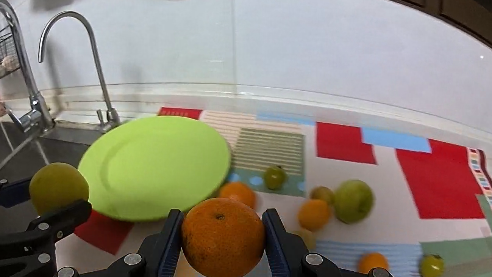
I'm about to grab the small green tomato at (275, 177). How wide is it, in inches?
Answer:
1.1 inches
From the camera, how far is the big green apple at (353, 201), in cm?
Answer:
21.1 centimetres
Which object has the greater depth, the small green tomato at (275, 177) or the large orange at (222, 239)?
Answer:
the small green tomato
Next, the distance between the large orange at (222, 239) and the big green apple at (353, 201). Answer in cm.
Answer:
18.1 centimetres
